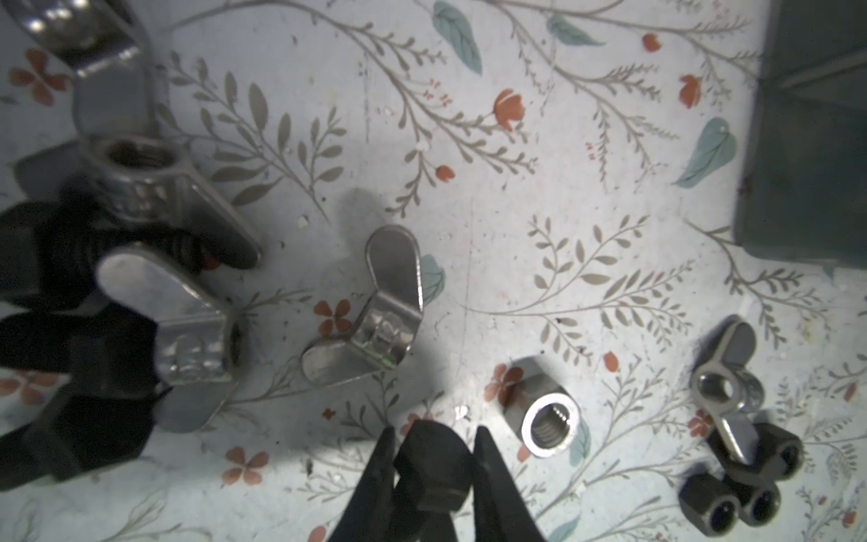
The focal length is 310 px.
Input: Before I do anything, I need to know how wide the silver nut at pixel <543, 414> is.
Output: 2.3 cm.
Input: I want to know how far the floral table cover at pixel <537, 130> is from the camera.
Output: 10.8 cm.
